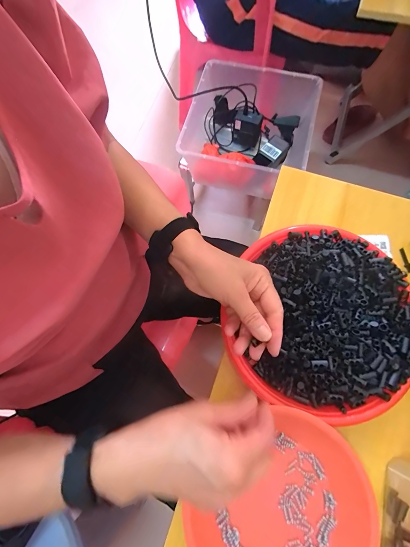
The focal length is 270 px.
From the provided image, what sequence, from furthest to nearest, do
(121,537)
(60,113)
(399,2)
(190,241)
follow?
1. (121,537)
2. (399,2)
3. (190,241)
4. (60,113)

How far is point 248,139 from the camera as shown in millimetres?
736

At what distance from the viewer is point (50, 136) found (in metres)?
0.22

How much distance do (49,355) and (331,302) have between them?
1.102ft

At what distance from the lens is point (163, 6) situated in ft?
3.92

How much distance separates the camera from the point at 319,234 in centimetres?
35.5

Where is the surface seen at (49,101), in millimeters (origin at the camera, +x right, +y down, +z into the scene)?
(-124, -137, 211)

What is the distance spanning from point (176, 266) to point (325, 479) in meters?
0.29

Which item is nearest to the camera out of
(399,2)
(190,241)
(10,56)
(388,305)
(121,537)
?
(10,56)

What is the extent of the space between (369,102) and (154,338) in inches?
42.74

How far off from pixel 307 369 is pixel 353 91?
1.11 m

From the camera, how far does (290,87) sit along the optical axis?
68.5 centimetres

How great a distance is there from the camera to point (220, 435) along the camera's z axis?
8.33 inches

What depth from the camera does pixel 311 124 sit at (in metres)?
0.62

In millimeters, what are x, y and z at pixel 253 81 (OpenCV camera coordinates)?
(126, -494, 683)

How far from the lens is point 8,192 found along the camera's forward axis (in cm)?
21.2

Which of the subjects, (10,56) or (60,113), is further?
(60,113)

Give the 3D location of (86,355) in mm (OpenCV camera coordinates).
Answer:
(-152, 105, 341)

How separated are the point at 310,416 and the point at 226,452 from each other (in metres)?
0.14

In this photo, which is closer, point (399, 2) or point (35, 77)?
point (35, 77)

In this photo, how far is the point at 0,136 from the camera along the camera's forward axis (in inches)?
7.76

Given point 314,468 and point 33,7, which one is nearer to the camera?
point 33,7

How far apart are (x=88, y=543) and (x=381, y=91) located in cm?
140.4
